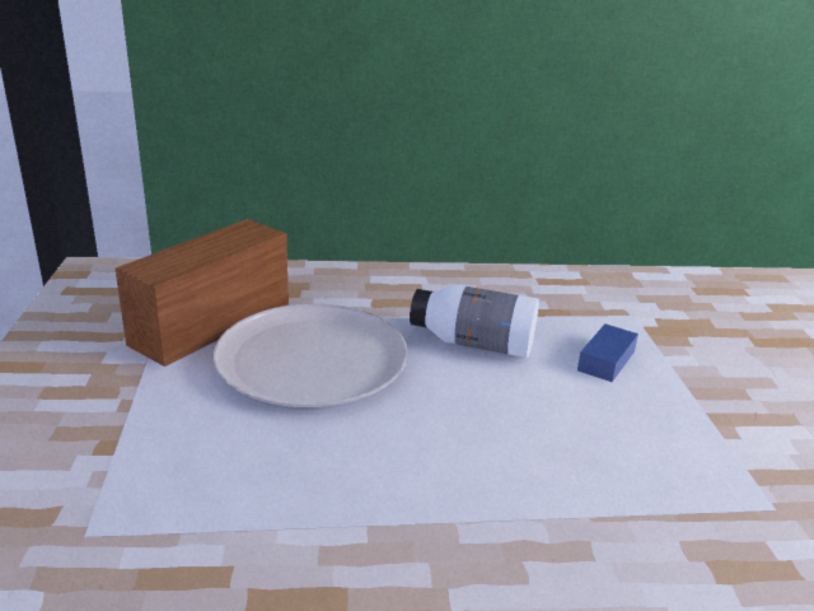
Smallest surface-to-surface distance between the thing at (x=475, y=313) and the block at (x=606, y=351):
4cm
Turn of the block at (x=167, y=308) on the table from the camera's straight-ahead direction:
36°
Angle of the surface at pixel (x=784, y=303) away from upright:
90°
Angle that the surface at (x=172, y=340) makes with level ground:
90°
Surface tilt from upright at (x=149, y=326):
0°
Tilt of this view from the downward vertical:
62°
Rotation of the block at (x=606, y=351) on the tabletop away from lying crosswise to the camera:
58°
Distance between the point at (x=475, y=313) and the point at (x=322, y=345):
12cm
